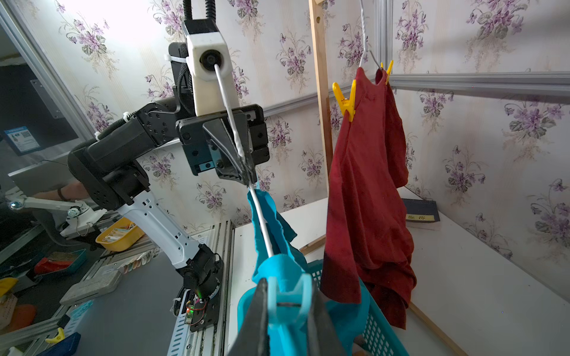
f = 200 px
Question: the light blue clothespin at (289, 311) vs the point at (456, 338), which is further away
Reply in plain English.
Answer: Of the light blue clothespin at (289, 311) and the point at (456, 338), the one sitting further away is the point at (456, 338).

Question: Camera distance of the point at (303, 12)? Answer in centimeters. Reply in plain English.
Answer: Measured from the camera, the point at (303, 12) is 63.7 centimeters away.

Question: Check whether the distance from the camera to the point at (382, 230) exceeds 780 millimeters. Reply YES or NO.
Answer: NO

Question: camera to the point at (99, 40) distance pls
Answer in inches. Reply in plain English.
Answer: The range from the camera to the point at (99, 40) is 22.0 inches.

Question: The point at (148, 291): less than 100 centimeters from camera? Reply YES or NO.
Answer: YES

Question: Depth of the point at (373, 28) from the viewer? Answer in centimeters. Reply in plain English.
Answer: The point at (373, 28) appears at a camera distance of 68.9 centimeters.

